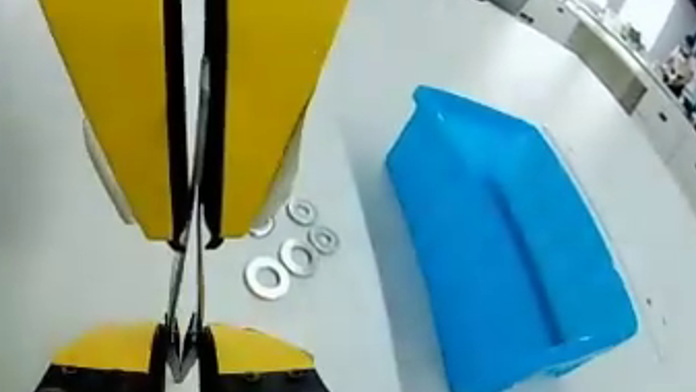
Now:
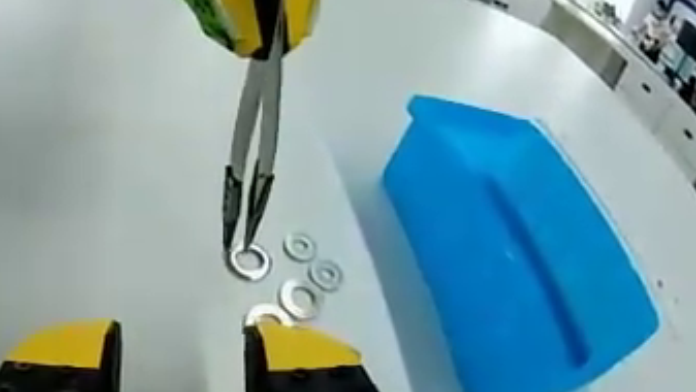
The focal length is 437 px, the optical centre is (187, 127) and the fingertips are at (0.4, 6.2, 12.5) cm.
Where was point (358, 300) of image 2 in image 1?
[351, 265]
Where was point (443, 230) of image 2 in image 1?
[436, 209]
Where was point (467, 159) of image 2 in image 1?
[467, 151]
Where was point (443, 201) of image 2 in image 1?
[440, 186]
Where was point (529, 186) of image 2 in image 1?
[525, 184]
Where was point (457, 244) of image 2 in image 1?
[448, 223]
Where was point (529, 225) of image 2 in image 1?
[522, 222]
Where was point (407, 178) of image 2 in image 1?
[409, 161]
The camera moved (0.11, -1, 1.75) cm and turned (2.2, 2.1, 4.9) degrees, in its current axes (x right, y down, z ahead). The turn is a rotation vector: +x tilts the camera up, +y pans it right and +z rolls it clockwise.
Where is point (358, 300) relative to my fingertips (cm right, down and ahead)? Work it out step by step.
Match in image 1: (351, 265)
Lens distortion: too large to triangulate
Depth by eye ≈ 16.8 cm
Right of the camera ≈ 7.4 cm
Down from the camera ≈ 7.5 cm
From the fingertips = (right, down, depth) - fingertips = (7.4, 7.5, 16.8) - (0.4, 6.2, 12.5) = (7.0, 1.3, 4.3) cm
Would the fingertips close on that exact spot? no
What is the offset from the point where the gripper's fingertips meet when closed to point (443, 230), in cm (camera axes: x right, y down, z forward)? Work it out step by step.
Match in image 1: (436, 209)
Lens distortion: too large to triangulate
Depth by eye ≈ 17.5 cm
Right of the camera ≈ 12.0 cm
Down from the camera ≈ 4.8 cm
From the fingertips = (right, down, depth) - fingertips = (12.0, 4.8, 17.5) - (0.4, 6.2, 12.5) = (11.6, -1.4, 5.0) cm
Would the fingertips close on that exact spot? no
